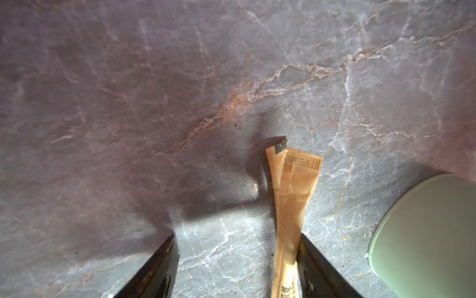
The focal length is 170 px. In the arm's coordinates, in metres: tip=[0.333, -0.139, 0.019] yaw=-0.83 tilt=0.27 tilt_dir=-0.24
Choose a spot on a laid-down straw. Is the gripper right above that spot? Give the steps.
Laid-down straw: pixel (290, 196)
Going straight down, the gripper lands at: (233, 231)
Error right in the image ≈ 0.026 m
Error up in the image ≈ 0.029 m
Image right, in the arm's axes = (cos(yaw), sin(yaw)) = (cos(-0.83), sin(-0.83)) = (0.675, -0.738)
Image up, in the arm's axes = (-sin(yaw), cos(yaw)) = (0.738, 0.675)
Move = error right × image right + error up × image up = 0.026 × (0.675, -0.738) + 0.029 × (0.738, 0.675) = (0.039, 0.000) m
Goal = tip + move = (0.333, -0.139) + (0.039, 0.000) = (0.372, -0.139) m
Distance to move = √(0.039² + 0.000²) = 0.039 m
Lined up (within 0.02 m)? 0.039 ≥ 0.02, so no
